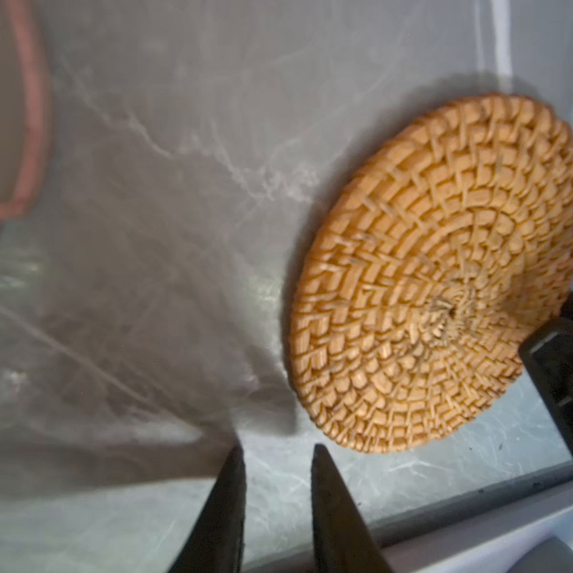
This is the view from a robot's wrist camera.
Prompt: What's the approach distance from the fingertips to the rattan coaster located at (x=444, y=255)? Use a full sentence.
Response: Measured along the approach axis, the fingertips are short of the rattan coaster located at (x=444, y=255) by 21 millimeters.

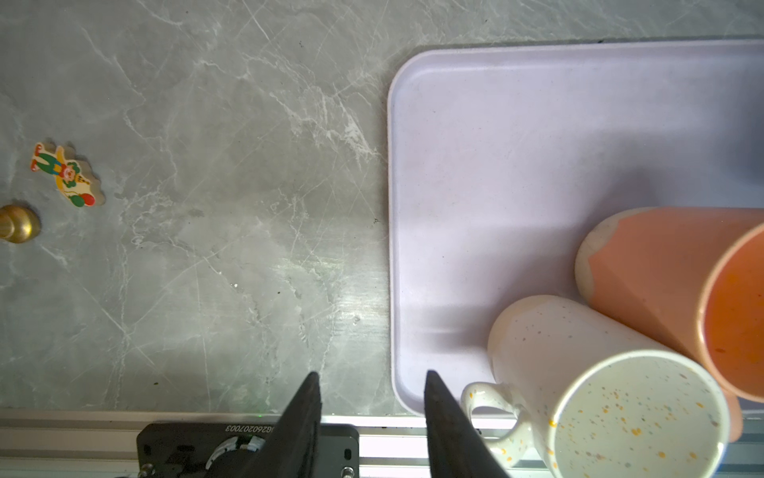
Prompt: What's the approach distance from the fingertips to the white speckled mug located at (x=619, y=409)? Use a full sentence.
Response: Measured along the approach axis, the fingertips are short of the white speckled mug located at (x=619, y=409) by 49 millimeters.

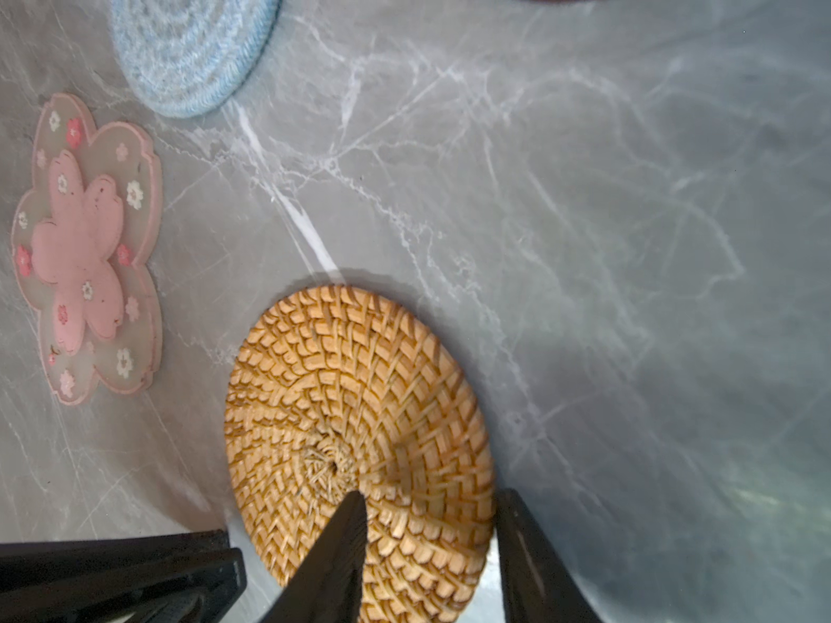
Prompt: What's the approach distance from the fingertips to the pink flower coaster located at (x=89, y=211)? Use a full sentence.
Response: Measured along the approach axis, the fingertips are short of the pink flower coaster located at (x=89, y=211) by 118 millimeters.

